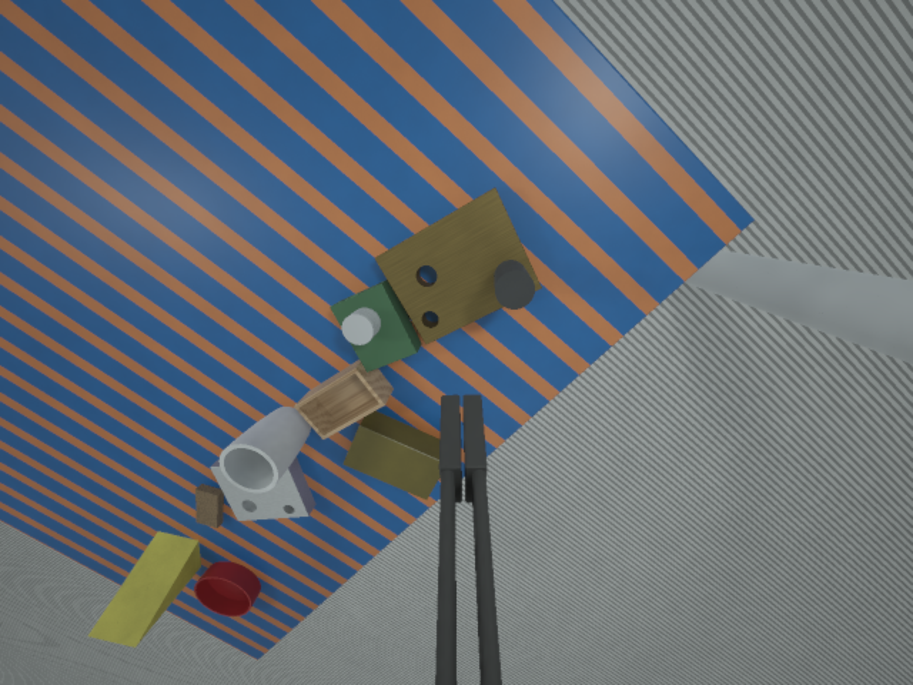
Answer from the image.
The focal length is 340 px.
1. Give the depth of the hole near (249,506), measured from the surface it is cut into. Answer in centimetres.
1.0
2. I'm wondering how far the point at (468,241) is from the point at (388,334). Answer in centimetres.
10.9
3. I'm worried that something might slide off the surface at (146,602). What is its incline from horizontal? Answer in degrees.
62
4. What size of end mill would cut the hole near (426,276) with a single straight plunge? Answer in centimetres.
1.9
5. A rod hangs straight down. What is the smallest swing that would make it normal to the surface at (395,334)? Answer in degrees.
1
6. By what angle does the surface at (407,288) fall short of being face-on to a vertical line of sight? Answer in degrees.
0
